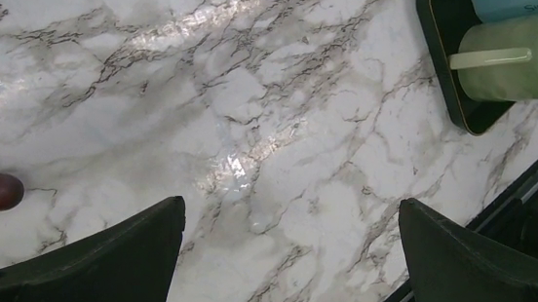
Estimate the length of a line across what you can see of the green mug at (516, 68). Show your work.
Real size ≈ 8.1 cm
Endpoints: (512, 19), (519, 100)
Size in pixels = sqrt((519 - 512)^2 + (100 - 19)^2) = 81 px
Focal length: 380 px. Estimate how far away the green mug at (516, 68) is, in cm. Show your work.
Depth = focal length * real size / size in pixels = 380 * 8.1 / 81 = 38.0 cm
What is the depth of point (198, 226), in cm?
28.1
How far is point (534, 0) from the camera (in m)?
0.369
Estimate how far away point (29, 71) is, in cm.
21.6
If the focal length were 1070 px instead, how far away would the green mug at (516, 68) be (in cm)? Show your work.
Depth = focal length * real size / size in pixels = 1070 * 8.1 / 81 = 107.0 cm
